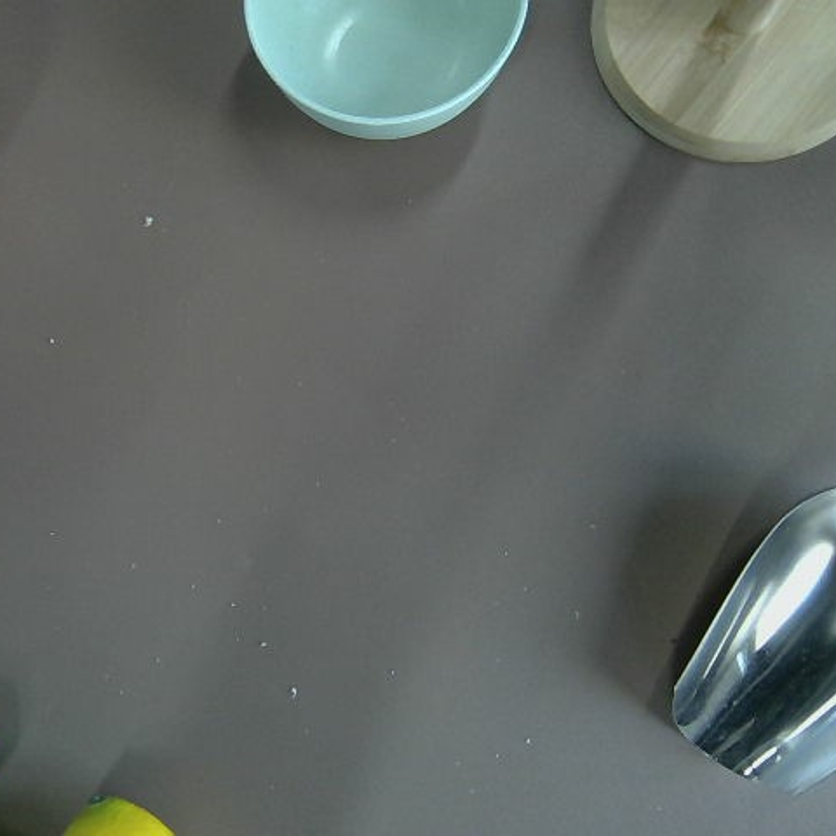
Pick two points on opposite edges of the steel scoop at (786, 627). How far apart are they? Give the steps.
Physical span: about 12.2 cm
Opposite edges: (786, 516), (786, 789)
Span in the image = 789 - 516 = 273 px
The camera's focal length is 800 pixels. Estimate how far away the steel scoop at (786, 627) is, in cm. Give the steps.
Distance = focal length * physical span / span in the image = 800 * 12.2 / 273 = 35.8 cm
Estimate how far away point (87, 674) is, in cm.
40.5
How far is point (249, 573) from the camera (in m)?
0.405
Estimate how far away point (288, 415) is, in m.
0.414
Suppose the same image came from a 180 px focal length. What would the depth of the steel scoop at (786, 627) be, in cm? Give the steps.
Distance = focal length * physical span / span in the image = 180 * 12.2 / 273 = 8.0 cm
